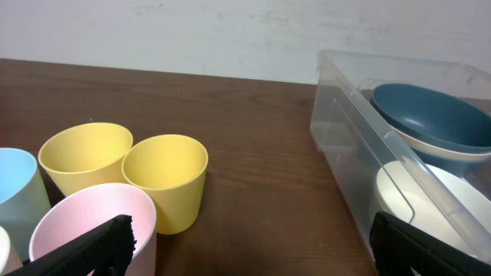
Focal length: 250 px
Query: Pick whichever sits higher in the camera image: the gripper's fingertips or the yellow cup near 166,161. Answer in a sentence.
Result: The yellow cup near 166,161 is higher in the camera image.
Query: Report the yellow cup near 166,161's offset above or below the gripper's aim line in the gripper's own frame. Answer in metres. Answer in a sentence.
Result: In the gripper's own frame, the vertical correction needed to align with the yellow cup near 166,161 is 0.071 m down.
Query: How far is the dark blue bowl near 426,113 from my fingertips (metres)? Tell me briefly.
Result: Around 0.436 m, I'd say.
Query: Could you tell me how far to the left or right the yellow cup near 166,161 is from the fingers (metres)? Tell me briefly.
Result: Just about 0.089 m to the left.
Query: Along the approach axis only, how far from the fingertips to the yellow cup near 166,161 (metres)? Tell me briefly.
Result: 0.164 m.
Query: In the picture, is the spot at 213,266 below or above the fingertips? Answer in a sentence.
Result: In the picture, the spot at 213,266 is below the fingertips.
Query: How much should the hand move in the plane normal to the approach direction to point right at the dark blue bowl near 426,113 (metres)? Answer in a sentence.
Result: It's 0.295 m to the right and 0.070 m down in the gripper's frame.
